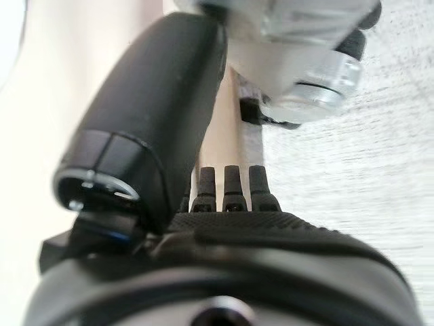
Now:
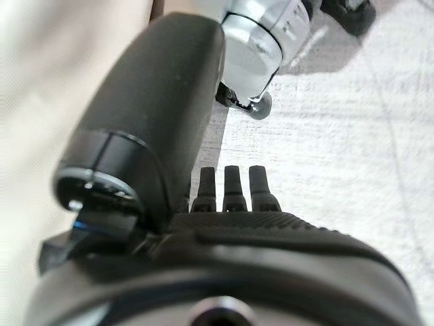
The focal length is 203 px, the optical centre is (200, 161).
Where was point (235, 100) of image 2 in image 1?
[267, 118]
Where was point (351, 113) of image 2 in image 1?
[387, 99]
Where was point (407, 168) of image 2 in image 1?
out of view
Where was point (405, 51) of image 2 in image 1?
[421, 27]
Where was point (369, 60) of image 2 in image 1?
[388, 45]
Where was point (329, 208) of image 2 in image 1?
[393, 195]
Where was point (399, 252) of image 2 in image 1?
out of view
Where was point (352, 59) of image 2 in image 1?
[371, 49]
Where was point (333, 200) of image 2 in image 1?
[395, 186]
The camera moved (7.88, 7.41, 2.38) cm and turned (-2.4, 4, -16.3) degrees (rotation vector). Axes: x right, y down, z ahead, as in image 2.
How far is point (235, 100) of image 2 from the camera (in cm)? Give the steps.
In image 1: (267, 118)
Lens distortion: small
Without the rotation = (267, 118) rotated by (2.4, -4, 16.3) degrees = (263, 129)
Disparity in y = 129 - 100 = 29 px
Pixels from centre = 129 - 161 = -32 px
Depth = (focal length · move down - pixels from centre · move ahead) / disparity = (203 · 7.41 - (-32) · 2.38) / 29 = (1504.23 - (-76.16)) / 29 = 1580.39 / 29 = 54.5 cm
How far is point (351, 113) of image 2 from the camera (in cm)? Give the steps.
In image 1: (387, 99)
Lens distortion: small
Without the rotation = (387, 99) rotated by (2.4, -4, 16.3) degrees = (374, 144)
Disparity in y = 144 - 113 = 31 px
Pixels from centre = 144 - 161 = -17 px
Depth = (focal length · move down - pixels from centre · move ahead) / disparity = (203 · 7.41 - (-17) · 2.38) / 31 = (1504.23 - (-40.46)) / 31 = 1544.69 / 31 = 49.8 cm
